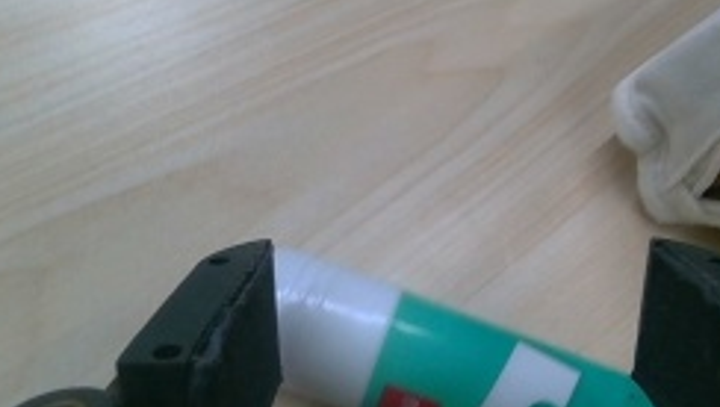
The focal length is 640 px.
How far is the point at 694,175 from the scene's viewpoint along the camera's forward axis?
14.3 centimetres

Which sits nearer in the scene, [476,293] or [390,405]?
[390,405]

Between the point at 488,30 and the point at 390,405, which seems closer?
the point at 390,405

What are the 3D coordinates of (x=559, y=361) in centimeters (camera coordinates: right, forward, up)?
(3.8, 11.7, -3.0)

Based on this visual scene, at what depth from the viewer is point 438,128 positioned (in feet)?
0.59

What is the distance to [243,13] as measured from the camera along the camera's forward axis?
0.20 meters

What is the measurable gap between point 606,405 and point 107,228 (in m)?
0.12

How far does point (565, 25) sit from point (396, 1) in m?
0.06

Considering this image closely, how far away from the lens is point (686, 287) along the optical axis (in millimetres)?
84

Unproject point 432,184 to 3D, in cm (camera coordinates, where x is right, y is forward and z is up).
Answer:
(1.9, 16.8, 0.5)

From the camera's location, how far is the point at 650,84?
150 millimetres

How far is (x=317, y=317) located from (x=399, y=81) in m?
0.09

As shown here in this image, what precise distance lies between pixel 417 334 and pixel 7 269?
0.09 m

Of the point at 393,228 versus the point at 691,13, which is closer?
the point at 393,228

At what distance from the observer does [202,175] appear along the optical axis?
16.4 centimetres

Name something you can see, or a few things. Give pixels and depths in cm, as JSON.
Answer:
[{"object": "glue stick", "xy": [482, 402], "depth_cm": 11.2}]

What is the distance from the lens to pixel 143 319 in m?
0.14

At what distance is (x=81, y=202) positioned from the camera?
15.6 cm
